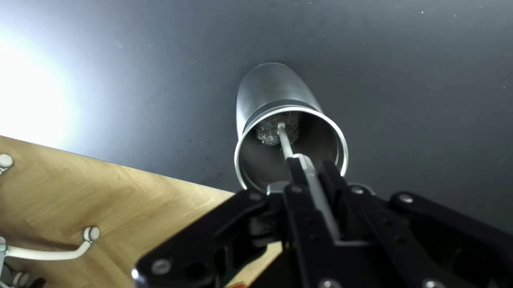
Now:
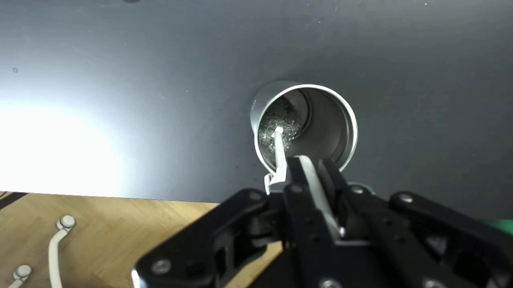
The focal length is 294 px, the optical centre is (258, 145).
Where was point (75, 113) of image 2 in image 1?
[12, 40]
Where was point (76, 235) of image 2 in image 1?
[12, 177]
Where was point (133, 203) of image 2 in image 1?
[82, 156]
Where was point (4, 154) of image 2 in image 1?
out of view
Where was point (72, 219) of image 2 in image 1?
[10, 160]
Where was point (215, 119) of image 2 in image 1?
[175, 84]
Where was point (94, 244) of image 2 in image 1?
[31, 190]
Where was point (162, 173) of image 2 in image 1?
[105, 131]
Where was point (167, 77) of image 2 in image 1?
[129, 24]
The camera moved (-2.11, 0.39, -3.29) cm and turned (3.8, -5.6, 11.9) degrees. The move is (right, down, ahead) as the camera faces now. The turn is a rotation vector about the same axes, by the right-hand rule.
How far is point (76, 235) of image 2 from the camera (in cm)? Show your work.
Same point in image 1: (12, 177)
Lens distortion: small
Without the rotation = (12, 177) rotated by (-3.8, 5.6, -11.9) degrees = (67, 238)
Shift in x = 67 - 76 = -9 px, too small to triangulate
Depth by eye: about 140.0 cm
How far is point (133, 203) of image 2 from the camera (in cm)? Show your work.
Same point in image 1: (82, 156)
Lens distortion: small
Without the rotation = (82, 156) rotated by (-3.8, 5.6, -11.9) degrees = (125, 206)
Shift in x = 125 - 133 = -8 px, too small to triangulate
Depth by eye: about 135.0 cm
